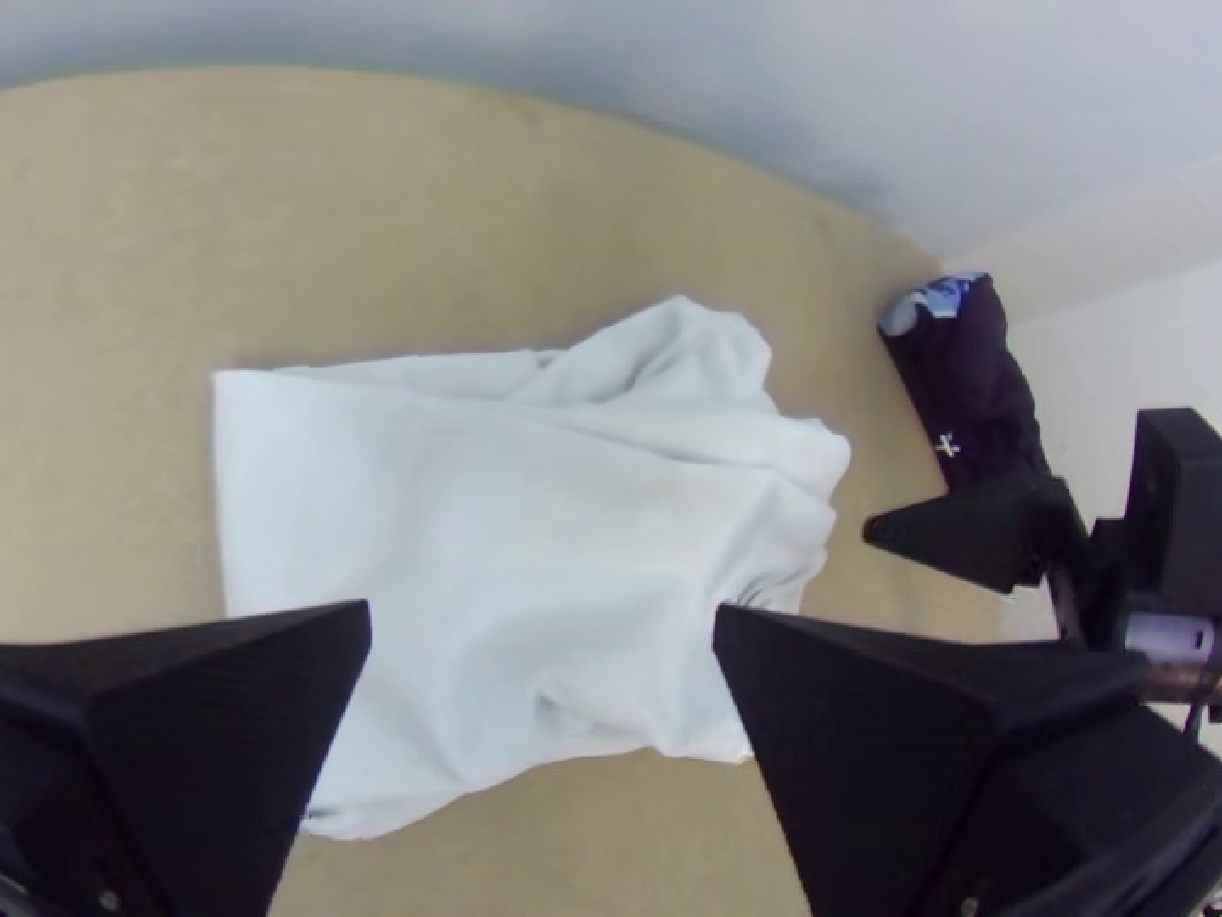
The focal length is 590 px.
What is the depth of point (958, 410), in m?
0.450
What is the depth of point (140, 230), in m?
0.215
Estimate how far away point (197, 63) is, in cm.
24.6
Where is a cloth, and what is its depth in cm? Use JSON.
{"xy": [445, 542], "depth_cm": 23.3}
